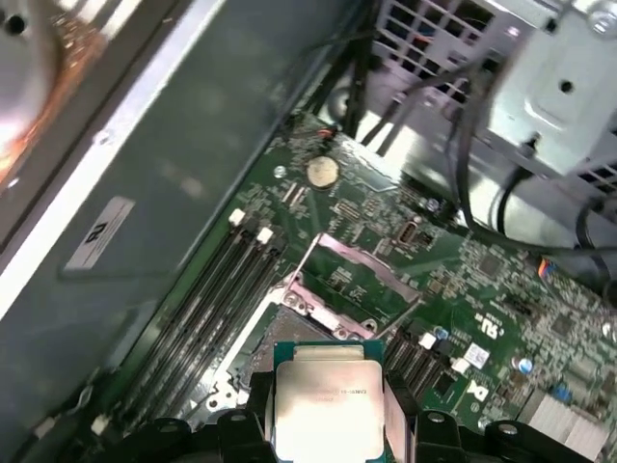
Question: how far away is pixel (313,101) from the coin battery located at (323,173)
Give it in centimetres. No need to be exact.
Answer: Around 6 cm.

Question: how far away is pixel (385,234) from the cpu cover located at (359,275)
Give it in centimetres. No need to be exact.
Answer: Around 3 cm.

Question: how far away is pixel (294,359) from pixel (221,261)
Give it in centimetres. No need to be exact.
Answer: Around 11 cm.

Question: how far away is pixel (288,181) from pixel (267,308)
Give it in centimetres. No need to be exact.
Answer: Around 8 cm.

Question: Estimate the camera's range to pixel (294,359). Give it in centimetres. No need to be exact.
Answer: Around 15 cm.

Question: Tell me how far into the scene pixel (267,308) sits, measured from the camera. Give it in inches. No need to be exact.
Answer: Around 10 in.

